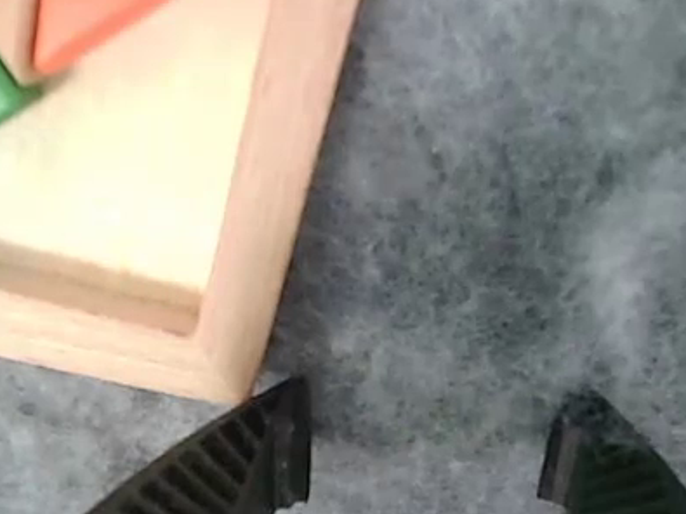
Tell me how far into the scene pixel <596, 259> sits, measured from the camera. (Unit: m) Around 0.109m
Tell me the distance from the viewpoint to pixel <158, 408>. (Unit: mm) Around 120mm
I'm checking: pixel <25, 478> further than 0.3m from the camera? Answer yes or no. No
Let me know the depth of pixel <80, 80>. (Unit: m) Around 0.103m
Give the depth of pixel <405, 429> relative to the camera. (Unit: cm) Around 11.9cm
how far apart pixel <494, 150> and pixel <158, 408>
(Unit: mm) Around 63mm
